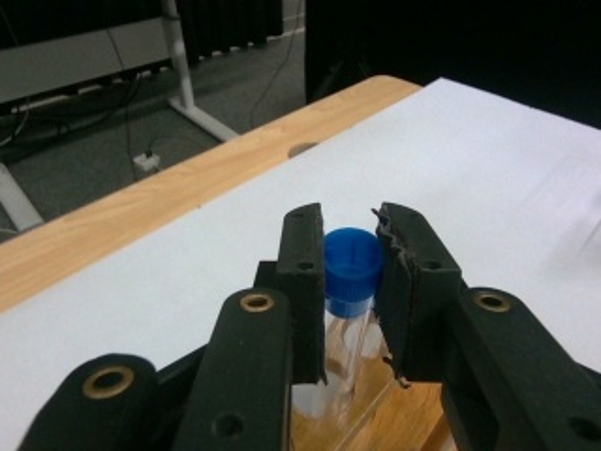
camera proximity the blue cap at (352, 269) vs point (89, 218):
blue cap at (352, 269)
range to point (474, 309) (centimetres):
6.9
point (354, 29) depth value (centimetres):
139.1
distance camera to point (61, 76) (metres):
1.440
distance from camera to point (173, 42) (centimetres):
158.0
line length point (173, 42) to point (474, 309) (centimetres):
175.2
